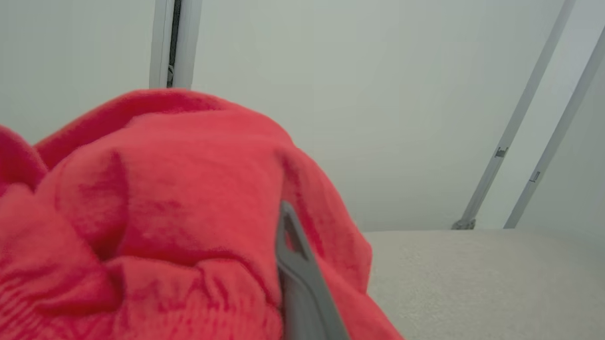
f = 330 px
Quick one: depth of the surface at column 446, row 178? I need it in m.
1.121 m

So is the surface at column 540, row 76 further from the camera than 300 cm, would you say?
no

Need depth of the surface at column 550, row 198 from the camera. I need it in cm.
110.4 cm

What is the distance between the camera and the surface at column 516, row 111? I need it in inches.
45.2 in

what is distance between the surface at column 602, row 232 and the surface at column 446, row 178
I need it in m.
0.431 m

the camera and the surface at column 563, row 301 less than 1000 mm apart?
yes

